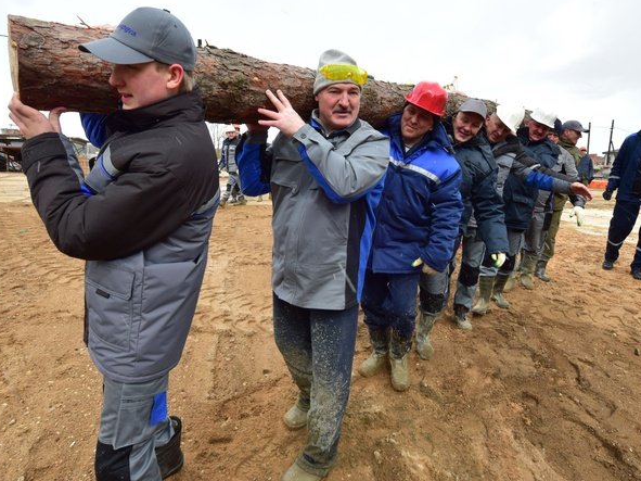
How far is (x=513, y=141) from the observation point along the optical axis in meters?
3.80

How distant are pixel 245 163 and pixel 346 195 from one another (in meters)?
0.77

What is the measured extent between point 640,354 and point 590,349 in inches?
17.2

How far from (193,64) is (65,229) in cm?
74

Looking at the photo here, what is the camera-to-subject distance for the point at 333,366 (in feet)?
6.63

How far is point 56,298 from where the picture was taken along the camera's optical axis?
4.35 m

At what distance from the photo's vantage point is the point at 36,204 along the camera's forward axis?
1412 millimetres

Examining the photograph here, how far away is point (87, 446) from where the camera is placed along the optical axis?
238cm

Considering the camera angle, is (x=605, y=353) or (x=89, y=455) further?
(x=605, y=353)

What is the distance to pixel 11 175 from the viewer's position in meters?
21.5

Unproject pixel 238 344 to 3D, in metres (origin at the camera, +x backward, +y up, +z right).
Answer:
(-3.54, -0.92, -0.73)

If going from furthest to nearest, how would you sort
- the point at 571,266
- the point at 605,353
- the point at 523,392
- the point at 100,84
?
the point at 571,266
the point at 605,353
the point at 523,392
the point at 100,84

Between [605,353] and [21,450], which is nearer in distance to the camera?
[21,450]

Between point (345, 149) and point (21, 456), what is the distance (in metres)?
2.47

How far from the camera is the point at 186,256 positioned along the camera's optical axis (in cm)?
155

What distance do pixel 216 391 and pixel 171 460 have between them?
2.53 feet

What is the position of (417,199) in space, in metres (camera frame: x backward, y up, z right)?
(-2.61, 0.28, 0.65)

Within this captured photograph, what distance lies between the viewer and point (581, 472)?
2243mm

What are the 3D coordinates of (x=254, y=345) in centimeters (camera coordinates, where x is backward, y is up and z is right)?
(-352, -93, -58)

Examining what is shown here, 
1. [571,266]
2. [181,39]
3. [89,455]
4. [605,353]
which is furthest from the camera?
[571,266]

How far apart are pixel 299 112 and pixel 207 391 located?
2063 millimetres

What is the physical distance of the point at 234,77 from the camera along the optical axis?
2076 mm

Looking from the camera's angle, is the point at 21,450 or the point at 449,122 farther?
the point at 449,122
